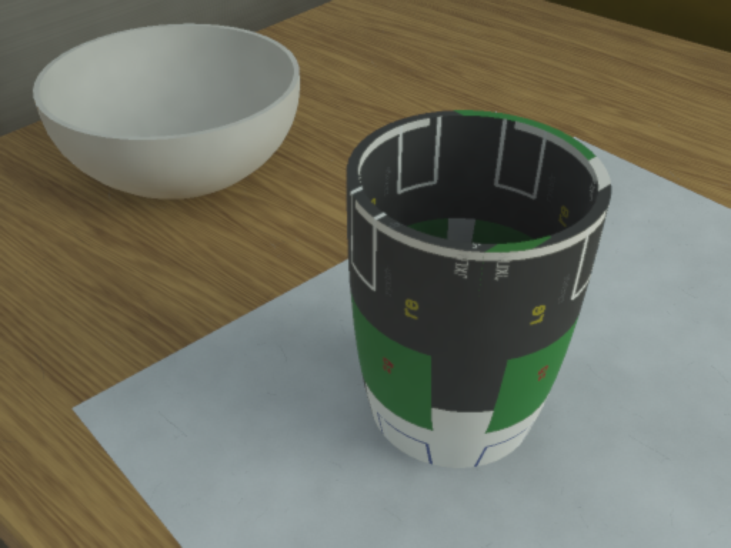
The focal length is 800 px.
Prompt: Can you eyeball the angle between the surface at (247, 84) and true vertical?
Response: 29 deg.

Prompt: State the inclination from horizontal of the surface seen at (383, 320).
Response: 88 deg.

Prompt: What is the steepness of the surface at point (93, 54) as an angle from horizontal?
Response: 86 deg.

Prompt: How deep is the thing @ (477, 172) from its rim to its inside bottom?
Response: 0.12 m.

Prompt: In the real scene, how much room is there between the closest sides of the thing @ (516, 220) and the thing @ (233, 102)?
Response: 0.13 m.

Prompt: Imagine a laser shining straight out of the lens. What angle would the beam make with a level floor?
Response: 39 deg.

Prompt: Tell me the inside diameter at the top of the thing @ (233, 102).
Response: 0.15 m.

